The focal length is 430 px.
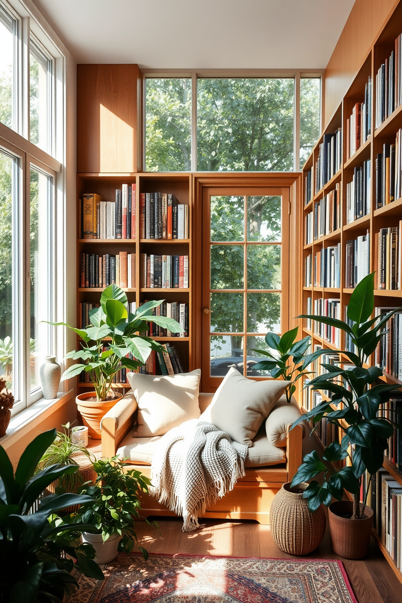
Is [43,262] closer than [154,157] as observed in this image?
Yes

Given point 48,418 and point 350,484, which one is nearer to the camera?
point 350,484

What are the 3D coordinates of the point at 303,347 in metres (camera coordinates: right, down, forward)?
(0.62, 0.28, 2.63)

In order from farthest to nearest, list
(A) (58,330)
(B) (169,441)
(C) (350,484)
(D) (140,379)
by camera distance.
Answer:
(A) (58,330), (D) (140,379), (B) (169,441), (C) (350,484)

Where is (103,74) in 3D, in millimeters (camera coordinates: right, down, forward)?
(-845, -1966, 3760)

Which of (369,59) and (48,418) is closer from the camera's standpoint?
(369,59)

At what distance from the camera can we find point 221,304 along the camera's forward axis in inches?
159

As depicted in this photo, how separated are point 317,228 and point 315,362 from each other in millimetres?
1043

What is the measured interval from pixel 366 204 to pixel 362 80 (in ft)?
2.26

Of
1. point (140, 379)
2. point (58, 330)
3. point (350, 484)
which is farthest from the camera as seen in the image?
point (58, 330)

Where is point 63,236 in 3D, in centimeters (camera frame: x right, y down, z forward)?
(-111, -52, 350)

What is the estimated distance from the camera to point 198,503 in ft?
7.64

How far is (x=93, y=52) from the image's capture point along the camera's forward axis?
358 centimetres

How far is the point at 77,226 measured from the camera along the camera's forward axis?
3.78m

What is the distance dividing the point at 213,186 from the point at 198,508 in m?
2.72

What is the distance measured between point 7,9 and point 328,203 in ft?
7.74

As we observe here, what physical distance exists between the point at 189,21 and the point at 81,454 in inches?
119

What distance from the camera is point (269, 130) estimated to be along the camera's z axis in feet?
13.0

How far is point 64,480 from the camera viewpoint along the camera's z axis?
2186 millimetres

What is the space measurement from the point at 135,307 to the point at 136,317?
0.61 meters

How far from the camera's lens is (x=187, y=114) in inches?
157

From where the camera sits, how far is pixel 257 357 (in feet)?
13.3

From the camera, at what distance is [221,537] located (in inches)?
91.4
